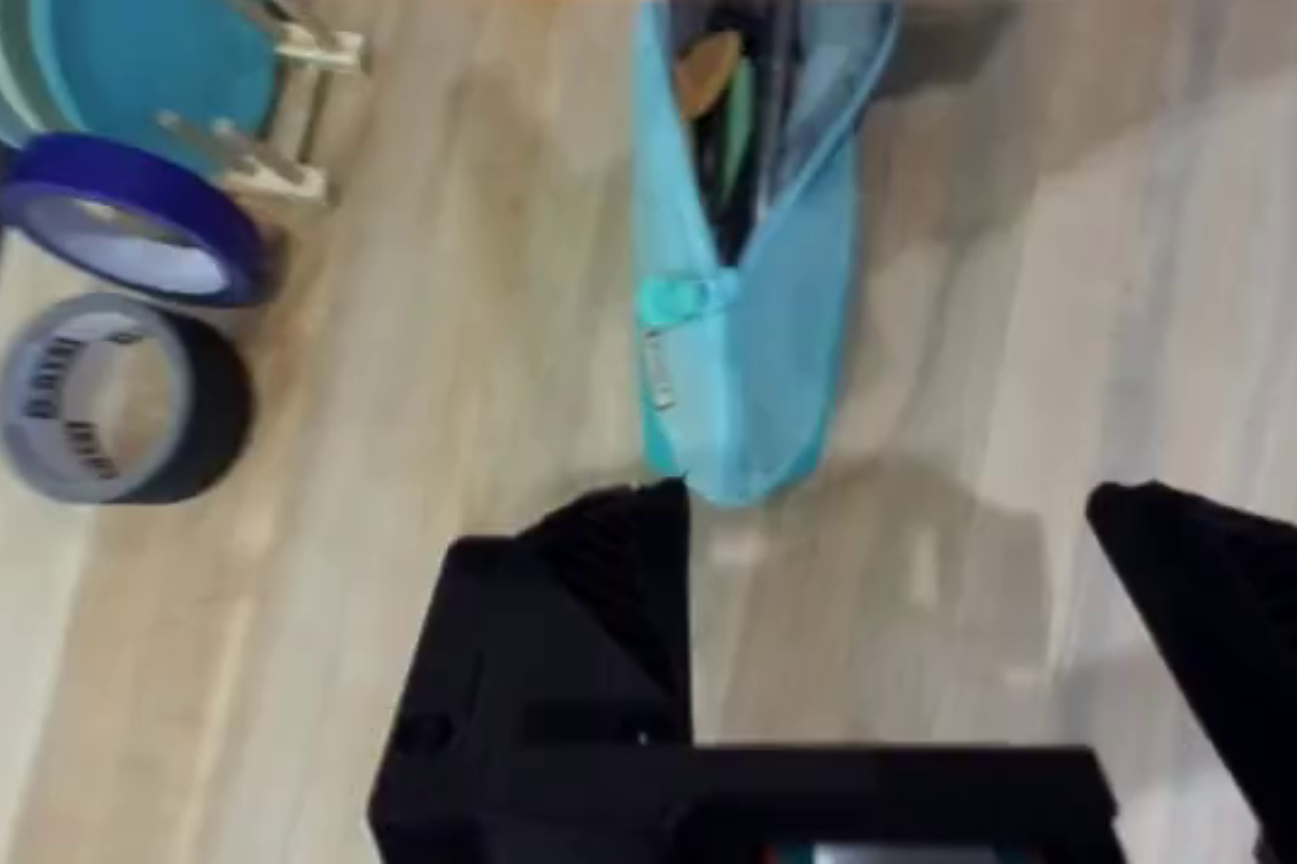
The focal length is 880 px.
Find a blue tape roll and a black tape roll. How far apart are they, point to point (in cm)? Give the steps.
Blue tape roll: pixel (175, 219), depth ≈ 35.4 cm
Black tape roll: pixel (47, 395), depth ≈ 40.7 cm
Offset across the image ≈ 11.4 cm
Depth offset = 40.7 - 35.4 = 5.3 cm
Total distance = √(offset across the image² + depth offset²) = √(11.4² + 5.3²) = 12.6 cm
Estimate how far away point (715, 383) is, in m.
0.32
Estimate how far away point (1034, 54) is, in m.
0.41
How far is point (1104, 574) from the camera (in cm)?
38.5
